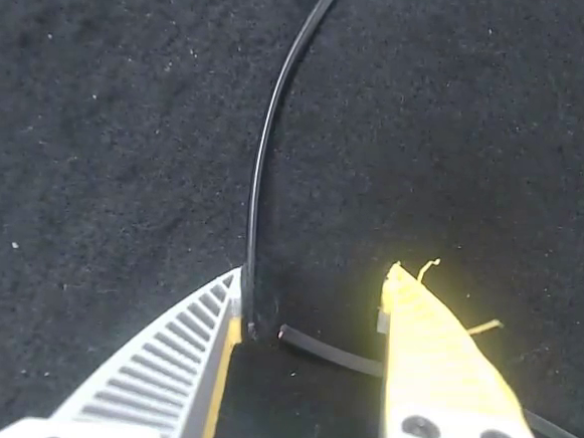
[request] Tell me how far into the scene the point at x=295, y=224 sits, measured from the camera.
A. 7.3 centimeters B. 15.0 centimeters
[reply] B
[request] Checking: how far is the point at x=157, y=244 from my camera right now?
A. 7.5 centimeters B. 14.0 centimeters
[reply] B
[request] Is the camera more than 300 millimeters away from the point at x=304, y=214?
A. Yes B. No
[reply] B
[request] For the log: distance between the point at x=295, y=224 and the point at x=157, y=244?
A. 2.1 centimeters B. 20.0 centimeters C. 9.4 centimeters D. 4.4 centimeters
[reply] D
